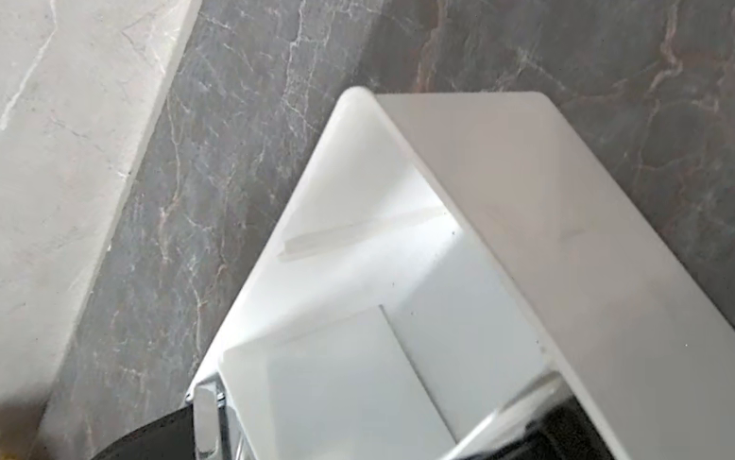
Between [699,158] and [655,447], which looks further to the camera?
[699,158]

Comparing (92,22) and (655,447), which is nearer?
(655,447)

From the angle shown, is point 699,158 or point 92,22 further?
point 92,22

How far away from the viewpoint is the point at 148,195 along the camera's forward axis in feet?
1.58

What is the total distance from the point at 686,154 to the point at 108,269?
490 millimetres

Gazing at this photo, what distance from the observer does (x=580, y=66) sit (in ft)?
0.64

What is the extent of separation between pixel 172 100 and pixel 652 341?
36.4 cm

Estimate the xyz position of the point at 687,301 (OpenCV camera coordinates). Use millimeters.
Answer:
(89, 19, 167)

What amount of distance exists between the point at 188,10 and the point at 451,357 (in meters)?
0.27

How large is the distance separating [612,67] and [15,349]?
62.5 cm

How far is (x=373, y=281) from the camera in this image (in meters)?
0.26

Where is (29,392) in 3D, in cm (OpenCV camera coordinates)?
(-32.8, 14.6, 72.5)

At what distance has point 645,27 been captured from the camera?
0.18 m

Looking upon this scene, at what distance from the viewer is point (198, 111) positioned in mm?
412

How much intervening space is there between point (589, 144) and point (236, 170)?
23.6cm

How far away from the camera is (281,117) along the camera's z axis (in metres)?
0.34

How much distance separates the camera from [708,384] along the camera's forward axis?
0.15m

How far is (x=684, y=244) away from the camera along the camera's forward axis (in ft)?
0.58

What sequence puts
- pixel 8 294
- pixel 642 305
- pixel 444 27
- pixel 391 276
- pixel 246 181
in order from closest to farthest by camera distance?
pixel 642 305 < pixel 444 27 < pixel 391 276 < pixel 246 181 < pixel 8 294

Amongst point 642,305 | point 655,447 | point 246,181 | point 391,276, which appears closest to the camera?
point 655,447

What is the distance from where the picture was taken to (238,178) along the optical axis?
0.38 m

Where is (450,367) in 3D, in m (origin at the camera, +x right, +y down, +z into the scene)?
(0.034, 0.051, 0.258)

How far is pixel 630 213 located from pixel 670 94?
0.04 metres
